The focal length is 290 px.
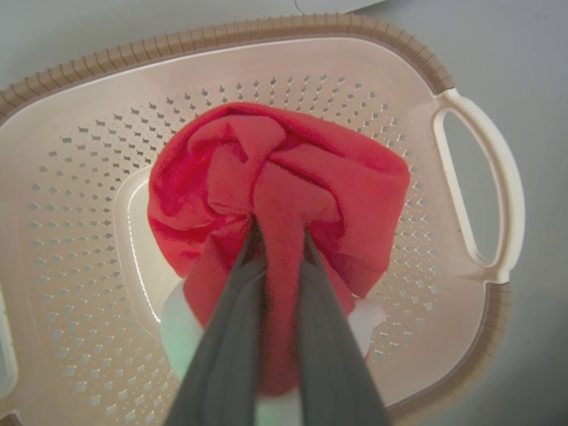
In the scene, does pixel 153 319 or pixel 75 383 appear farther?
pixel 153 319

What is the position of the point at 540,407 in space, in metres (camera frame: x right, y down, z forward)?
(0.316, 0.241, 0.342)

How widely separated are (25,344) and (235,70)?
215mm

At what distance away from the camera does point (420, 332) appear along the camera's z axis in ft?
0.689

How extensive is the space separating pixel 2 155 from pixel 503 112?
0.467m

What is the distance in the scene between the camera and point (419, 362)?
18.8 cm

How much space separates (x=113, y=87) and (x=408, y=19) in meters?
0.327

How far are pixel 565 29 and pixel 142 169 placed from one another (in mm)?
532

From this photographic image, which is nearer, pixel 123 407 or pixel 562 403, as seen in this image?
pixel 123 407

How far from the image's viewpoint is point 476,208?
0.330 m

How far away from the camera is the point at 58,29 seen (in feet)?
0.616

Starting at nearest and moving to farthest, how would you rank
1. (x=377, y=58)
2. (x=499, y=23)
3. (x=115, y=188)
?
(x=377, y=58)
(x=115, y=188)
(x=499, y=23)

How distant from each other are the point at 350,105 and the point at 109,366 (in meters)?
0.276

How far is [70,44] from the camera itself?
0.206 m

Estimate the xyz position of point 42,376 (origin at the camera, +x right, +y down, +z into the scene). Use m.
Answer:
(-0.140, 0.095, 0.164)

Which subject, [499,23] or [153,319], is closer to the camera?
[153,319]

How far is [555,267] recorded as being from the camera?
1.111 feet

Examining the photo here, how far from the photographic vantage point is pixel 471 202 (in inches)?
12.97

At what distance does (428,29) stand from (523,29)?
0.126 metres

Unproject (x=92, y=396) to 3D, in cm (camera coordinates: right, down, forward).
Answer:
(-11.9, 11.5, 17.8)

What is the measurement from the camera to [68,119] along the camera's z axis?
192mm

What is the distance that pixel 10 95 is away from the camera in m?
0.156

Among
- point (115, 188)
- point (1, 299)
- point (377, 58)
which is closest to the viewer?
point (1, 299)
